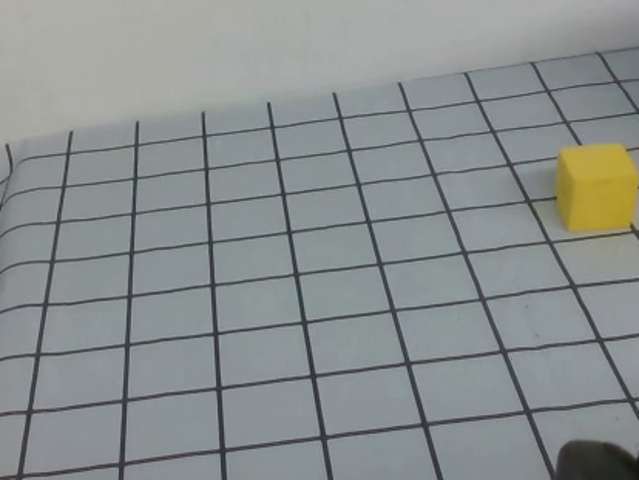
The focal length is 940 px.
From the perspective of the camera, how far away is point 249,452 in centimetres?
46.8

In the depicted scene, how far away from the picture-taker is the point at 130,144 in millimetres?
711

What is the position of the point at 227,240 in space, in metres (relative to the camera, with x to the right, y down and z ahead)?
(-0.060, 0.000, 0.609)

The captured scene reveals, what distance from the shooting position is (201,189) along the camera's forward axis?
0.66 metres

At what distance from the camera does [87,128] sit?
0.74 meters

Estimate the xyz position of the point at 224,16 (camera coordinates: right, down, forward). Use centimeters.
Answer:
(-7.0, -16.6, 69.9)

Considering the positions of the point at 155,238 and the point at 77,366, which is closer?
the point at 77,366

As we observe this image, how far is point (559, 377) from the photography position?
49.7 cm

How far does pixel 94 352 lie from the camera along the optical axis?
0.53 m

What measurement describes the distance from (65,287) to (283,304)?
14.0cm

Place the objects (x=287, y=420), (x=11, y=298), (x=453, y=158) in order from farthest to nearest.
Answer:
(x=453, y=158)
(x=11, y=298)
(x=287, y=420)

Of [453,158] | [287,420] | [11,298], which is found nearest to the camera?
[287,420]

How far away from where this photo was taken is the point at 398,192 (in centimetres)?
64.0

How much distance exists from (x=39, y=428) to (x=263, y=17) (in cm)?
35.8

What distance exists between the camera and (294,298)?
559 millimetres

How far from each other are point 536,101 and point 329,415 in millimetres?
343

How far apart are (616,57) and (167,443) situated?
19.24 inches

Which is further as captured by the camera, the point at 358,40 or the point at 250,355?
the point at 358,40

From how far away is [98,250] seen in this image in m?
0.61

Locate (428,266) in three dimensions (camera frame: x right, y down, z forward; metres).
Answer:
(0.066, 0.016, 0.575)

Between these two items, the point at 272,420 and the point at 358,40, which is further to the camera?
the point at 358,40

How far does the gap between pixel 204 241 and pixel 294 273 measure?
0.232 feet

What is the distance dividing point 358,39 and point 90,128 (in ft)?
0.72
